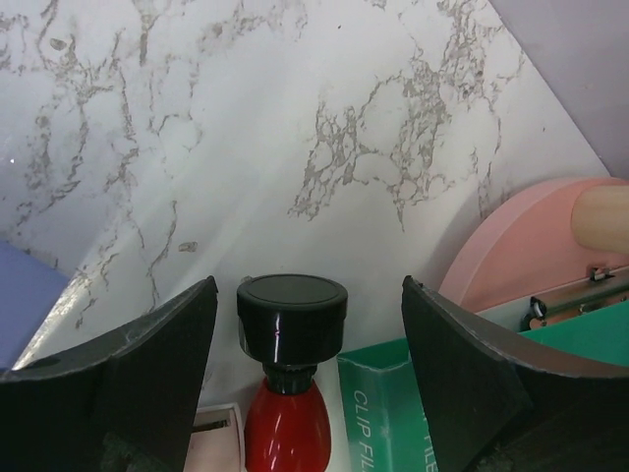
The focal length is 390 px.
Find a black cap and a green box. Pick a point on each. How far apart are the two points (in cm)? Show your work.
Black cap: at (291, 314), depth ≈ 12.8 cm
Green box: at (385, 420), depth ≈ 13.4 cm
Difference across the image ≈ 5.1 cm
Depth difference = 13.4 - 12.8 = 0.6 cm
Distance = sqrt(difference across the image^2 + depth difference^2) = sqrt(5.1^2 + 0.6^2) = 5.1 cm
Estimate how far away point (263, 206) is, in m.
0.157
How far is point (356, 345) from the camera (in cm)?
18.0
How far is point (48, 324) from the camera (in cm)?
13.6
